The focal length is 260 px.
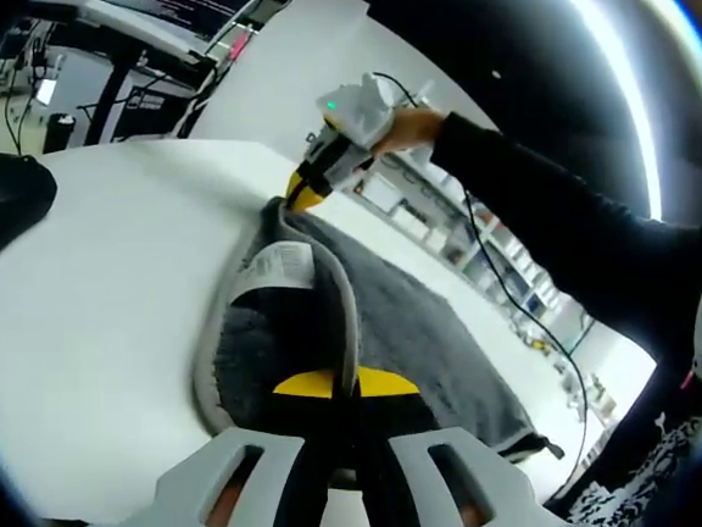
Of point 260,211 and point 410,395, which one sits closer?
point 410,395

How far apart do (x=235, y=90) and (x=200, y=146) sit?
247.1 cm

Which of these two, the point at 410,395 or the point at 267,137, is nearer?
the point at 410,395

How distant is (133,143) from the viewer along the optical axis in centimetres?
19.4

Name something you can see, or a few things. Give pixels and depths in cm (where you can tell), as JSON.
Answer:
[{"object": "table", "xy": [82, 279]}, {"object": "white tag", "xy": [274, 261], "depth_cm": 13.0}, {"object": "towel", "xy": [435, 336], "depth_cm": 28.6}]

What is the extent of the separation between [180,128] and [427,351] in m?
2.801

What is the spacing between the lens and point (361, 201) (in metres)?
2.316

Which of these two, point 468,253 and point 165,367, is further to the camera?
point 468,253

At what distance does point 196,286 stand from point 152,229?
54mm

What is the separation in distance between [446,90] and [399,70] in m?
0.634

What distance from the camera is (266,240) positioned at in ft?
0.742

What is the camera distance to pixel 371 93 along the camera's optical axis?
22.0 centimetres

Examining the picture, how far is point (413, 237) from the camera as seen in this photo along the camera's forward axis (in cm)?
268.2

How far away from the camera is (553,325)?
3988mm

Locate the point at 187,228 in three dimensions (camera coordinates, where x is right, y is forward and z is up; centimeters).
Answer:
(-11.8, 15.8, 2.4)

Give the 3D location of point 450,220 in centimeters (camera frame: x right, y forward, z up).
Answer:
(128.5, 312.5, 54.9)

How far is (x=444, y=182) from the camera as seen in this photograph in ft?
7.454

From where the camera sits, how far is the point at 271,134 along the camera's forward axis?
235.6cm
